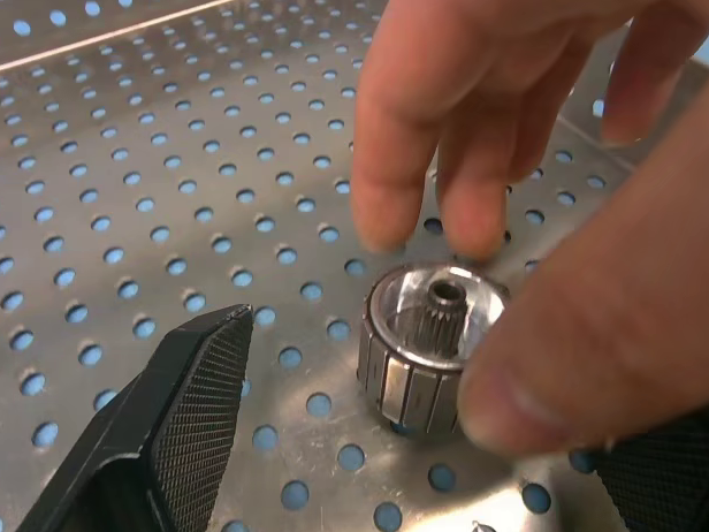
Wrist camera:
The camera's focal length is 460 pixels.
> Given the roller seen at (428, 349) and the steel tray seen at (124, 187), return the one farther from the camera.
Of the roller seen at (428, 349) and the steel tray seen at (124, 187), the one with the larger depth is the steel tray.
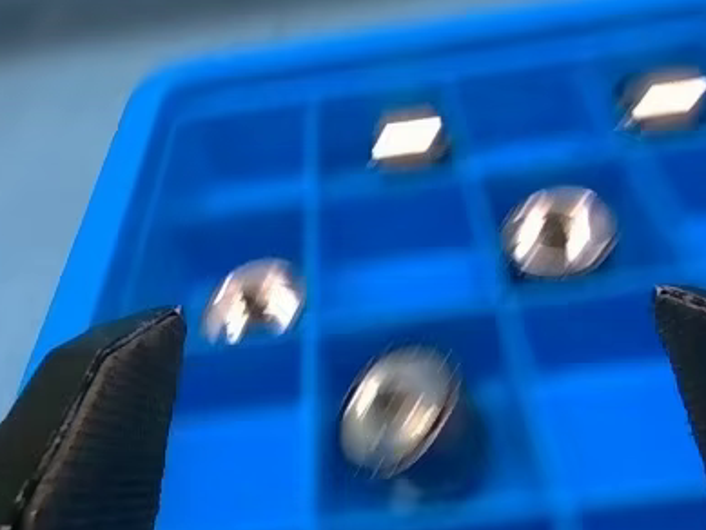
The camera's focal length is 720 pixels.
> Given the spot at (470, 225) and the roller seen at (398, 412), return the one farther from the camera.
Of the spot at (470, 225) and the roller seen at (398, 412), the one with the larger depth is the spot at (470, 225).
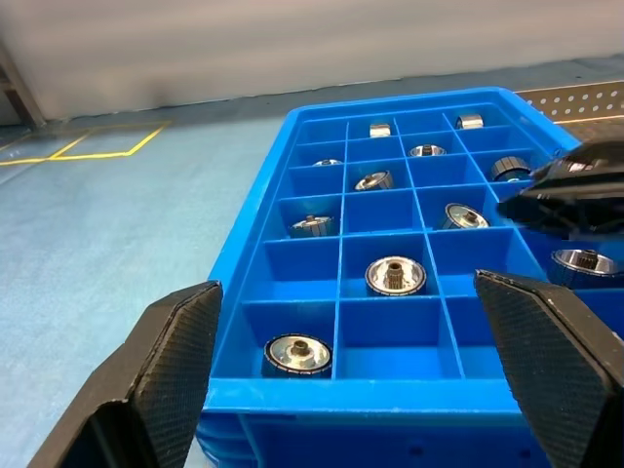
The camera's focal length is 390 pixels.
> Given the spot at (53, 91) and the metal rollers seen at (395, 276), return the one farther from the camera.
Of the spot at (53, 91) and the metal rollers seen at (395, 276), the one with the larger depth is the spot at (53, 91).
